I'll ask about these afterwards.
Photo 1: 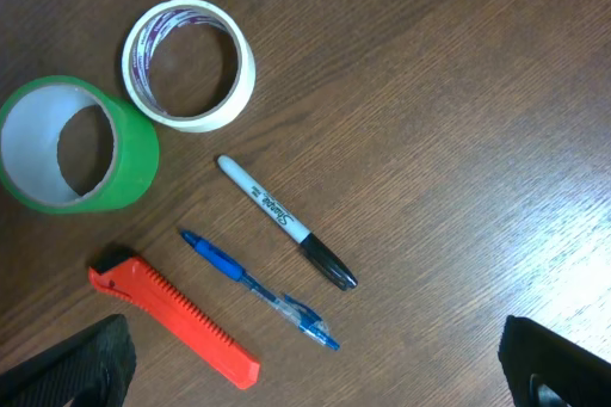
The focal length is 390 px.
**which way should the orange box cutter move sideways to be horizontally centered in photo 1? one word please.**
Right

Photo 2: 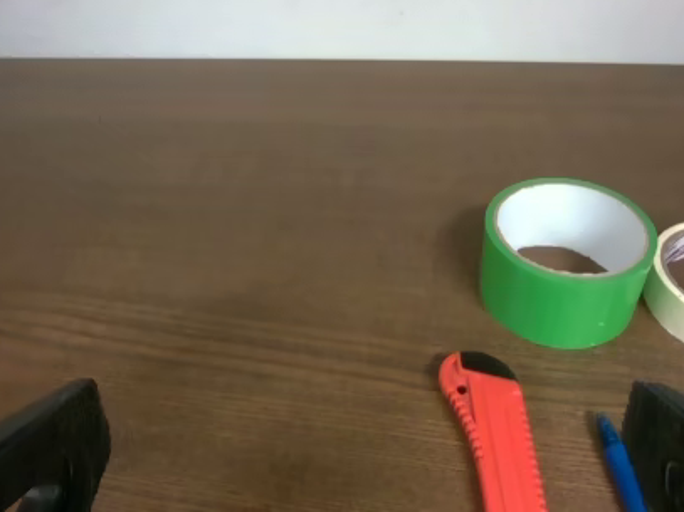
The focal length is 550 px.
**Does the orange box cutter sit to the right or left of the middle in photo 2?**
Right

